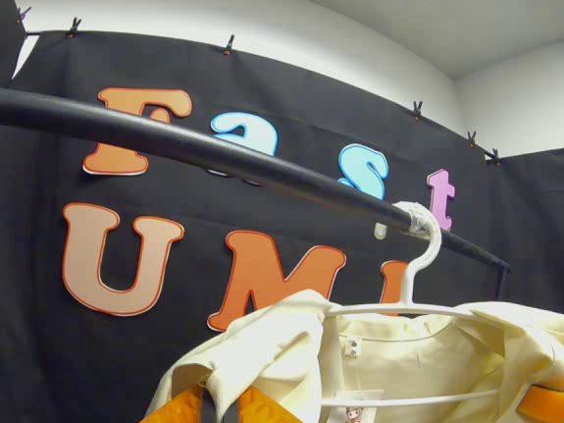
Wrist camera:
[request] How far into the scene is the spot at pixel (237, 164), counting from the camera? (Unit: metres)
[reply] 0.151
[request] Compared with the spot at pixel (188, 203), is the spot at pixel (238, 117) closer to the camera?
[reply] No.
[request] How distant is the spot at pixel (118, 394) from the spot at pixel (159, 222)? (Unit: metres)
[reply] 0.554
